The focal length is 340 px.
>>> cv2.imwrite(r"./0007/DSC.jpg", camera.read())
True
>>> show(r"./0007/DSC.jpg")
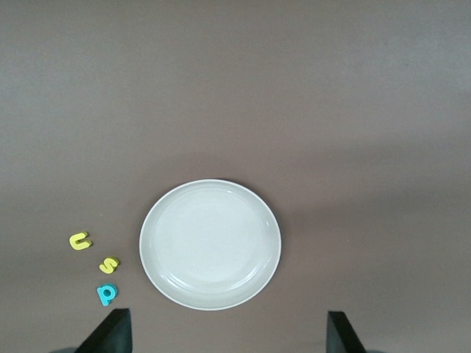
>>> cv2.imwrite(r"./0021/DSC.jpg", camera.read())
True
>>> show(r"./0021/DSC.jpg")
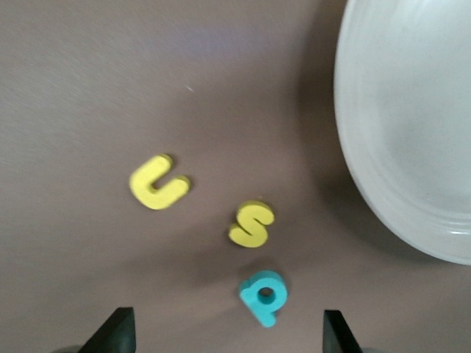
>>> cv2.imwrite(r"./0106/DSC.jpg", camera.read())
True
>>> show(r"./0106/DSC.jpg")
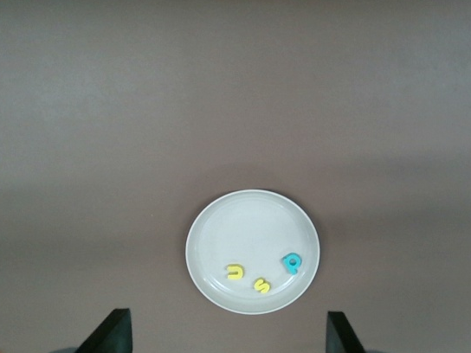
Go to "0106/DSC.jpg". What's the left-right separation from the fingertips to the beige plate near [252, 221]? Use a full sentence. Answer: With respect to the gripper tips, the lateral displacement of the beige plate near [252, 221] is 1.1 cm to the right.
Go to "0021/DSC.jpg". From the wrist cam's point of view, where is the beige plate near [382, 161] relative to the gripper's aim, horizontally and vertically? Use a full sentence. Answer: Centering the claw on the beige plate near [382, 161] means moving it 7.7 cm to the right and 7.7 cm up.
